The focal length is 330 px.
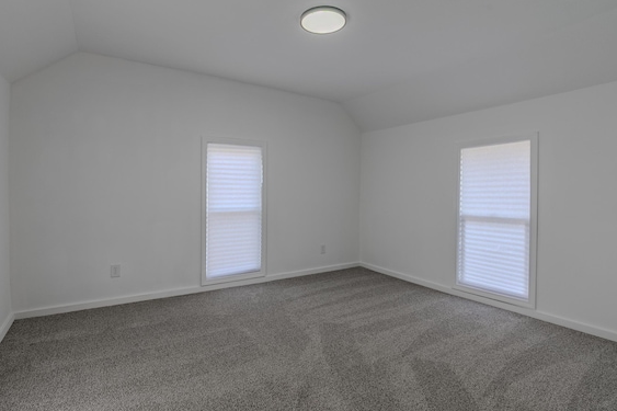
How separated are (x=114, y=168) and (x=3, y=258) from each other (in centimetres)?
123

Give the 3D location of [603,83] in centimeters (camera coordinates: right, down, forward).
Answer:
(258, -107, 294)

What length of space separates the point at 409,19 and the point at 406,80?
4.75 ft

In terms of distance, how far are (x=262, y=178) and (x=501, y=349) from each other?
10.3 ft

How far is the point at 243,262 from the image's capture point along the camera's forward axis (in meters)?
4.31

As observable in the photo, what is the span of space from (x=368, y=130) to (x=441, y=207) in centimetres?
173

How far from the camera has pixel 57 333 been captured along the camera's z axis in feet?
8.99

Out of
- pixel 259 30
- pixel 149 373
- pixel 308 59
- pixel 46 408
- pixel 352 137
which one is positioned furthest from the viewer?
pixel 352 137

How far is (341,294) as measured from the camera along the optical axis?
158 inches

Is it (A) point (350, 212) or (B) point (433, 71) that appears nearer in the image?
(B) point (433, 71)

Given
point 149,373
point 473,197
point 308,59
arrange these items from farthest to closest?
point 473,197, point 308,59, point 149,373

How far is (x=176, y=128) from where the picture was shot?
3.72 metres

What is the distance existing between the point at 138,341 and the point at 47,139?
2138 mm

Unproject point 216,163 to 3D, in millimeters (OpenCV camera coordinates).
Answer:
(-1159, -526, 4022)

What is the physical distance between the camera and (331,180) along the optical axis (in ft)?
16.7

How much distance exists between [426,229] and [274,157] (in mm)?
2290

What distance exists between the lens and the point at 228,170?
412 cm

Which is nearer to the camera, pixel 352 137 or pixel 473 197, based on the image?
pixel 473 197

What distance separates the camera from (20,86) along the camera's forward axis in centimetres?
292

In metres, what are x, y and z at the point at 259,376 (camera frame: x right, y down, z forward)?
(-0.34, 1.16, 2.24)

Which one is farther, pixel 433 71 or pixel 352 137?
pixel 352 137

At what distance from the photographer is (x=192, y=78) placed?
3792 mm

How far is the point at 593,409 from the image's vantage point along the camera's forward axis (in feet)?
6.64
